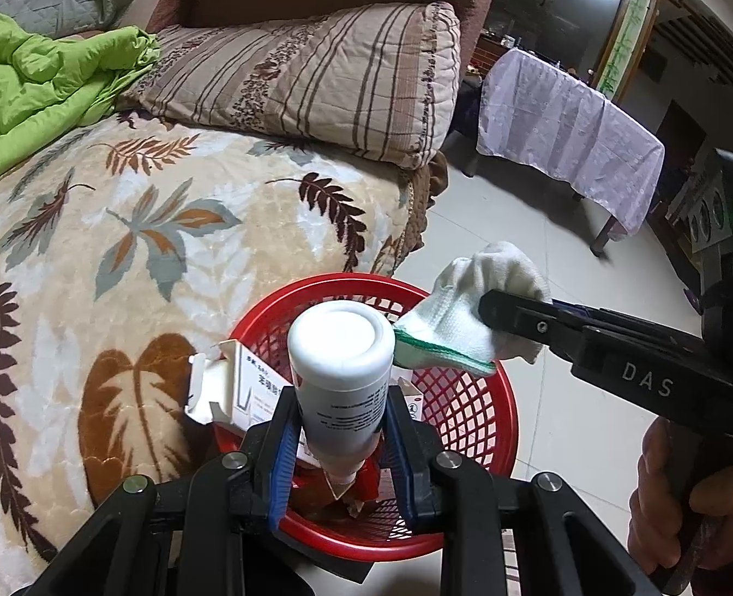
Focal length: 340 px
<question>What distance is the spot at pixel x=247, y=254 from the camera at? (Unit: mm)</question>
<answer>The camera sees the spot at pixel x=247, y=254 at a depth of 271 millimeters.</answer>
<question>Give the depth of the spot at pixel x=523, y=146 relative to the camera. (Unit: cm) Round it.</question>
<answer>The distance between the lens and the spot at pixel x=523, y=146 is 145 centimeters.</answer>
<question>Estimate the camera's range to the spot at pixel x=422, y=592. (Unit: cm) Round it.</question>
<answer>Seen from the camera, the spot at pixel x=422, y=592 lies at a depth of 46 centimeters.</answer>
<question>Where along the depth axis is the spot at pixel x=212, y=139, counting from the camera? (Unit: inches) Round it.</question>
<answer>Relative to the camera, the spot at pixel x=212, y=139 sits at a depth of 16 inches.</answer>
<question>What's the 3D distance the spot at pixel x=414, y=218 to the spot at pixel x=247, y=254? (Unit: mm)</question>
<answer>The straight-line distance between the spot at pixel x=414, y=218 and the spot at pixel x=247, y=254 is 335 millimeters.</answer>
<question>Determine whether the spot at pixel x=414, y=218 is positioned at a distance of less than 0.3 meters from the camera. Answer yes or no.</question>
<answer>no</answer>
